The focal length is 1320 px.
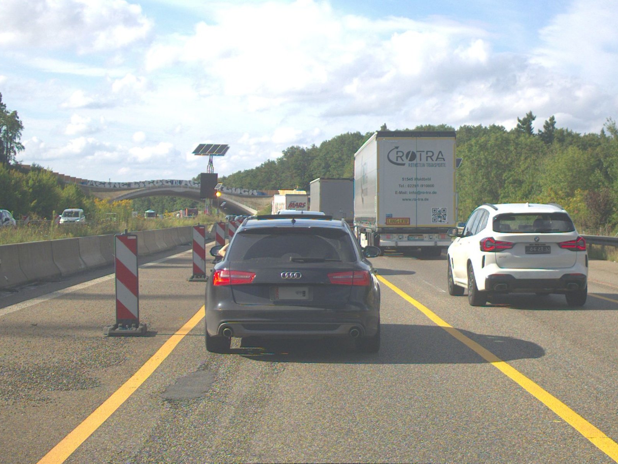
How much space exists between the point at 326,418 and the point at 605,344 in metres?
6.56

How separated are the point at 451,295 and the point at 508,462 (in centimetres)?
1637

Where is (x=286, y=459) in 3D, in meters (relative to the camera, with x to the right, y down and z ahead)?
(-0.14, 1.39, 8.19)

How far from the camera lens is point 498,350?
14.6m

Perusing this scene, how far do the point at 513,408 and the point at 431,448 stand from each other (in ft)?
6.42

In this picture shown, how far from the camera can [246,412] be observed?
10156 mm

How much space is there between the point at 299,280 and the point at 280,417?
334cm

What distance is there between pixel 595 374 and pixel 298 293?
2946 millimetres

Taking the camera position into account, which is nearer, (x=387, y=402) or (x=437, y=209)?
(x=387, y=402)

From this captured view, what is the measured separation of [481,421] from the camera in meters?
9.67

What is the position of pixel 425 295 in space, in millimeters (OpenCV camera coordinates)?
(2159, 1165, 24444)

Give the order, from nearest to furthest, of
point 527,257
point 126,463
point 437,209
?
point 126,463 < point 527,257 < point 437,209

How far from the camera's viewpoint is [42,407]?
10.3m

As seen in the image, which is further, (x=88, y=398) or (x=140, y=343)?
(x=140, y=343)

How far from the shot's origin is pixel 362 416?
9983 millimetres

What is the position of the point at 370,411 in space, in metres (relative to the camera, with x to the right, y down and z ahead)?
(0.48, 1.38, 10.27)

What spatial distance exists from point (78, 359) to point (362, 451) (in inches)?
222

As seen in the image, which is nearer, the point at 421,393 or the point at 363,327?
the point at 421,393

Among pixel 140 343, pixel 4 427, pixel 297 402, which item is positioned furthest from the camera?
pixel 140 343

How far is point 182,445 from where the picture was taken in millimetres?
8757

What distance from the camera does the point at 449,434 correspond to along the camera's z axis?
30.1 feet

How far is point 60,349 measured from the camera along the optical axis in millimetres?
14542

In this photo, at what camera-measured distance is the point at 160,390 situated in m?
11.3
